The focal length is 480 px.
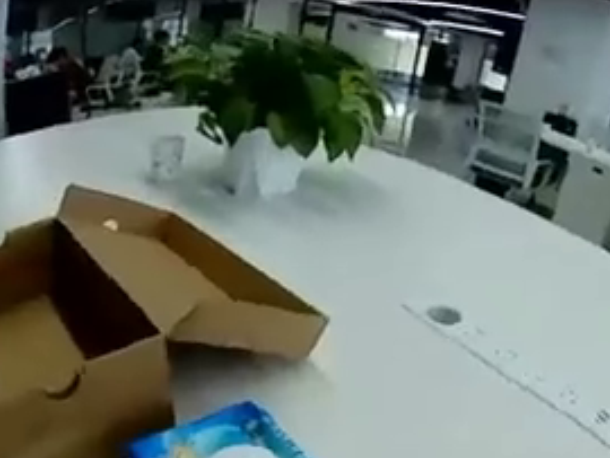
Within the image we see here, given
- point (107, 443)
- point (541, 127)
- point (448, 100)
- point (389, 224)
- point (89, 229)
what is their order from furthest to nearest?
1. point (448, 100)
2. point (541, 127)
3. point (389, 224)
4. point (89, 229)
5. point (107, 443)

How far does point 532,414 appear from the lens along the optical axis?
382 mm

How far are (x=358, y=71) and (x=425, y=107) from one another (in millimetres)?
5598

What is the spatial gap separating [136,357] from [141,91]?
5.86 m

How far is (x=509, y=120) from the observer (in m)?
3.15

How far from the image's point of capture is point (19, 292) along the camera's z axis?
479mm

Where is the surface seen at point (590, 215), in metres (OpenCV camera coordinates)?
(1.810, -0.197, 2.720)

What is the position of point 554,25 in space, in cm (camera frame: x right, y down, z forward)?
(265.7, -257.7, 467.2)

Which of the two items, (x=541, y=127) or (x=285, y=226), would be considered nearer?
(x=285, y=226)

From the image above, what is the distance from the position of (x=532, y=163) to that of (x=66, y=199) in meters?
3.12

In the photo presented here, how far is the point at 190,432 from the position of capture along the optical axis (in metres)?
0.28

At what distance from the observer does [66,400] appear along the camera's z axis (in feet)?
0.84

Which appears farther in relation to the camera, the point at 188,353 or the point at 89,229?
the point at 89,229

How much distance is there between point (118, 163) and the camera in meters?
1.05

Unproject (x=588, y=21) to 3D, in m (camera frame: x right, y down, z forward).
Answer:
(2.963, -2.638, 4.413)

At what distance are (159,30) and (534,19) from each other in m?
4.80

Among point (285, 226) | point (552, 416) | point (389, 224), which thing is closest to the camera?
point (552, 416)

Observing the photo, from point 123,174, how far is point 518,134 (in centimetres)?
287.3

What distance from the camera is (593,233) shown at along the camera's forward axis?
2.72 meters

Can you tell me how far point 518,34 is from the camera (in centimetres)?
546.1

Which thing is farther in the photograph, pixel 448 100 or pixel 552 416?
pixel 448 100

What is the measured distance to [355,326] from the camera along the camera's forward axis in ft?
1.61

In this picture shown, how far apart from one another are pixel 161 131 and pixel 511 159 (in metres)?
2.54
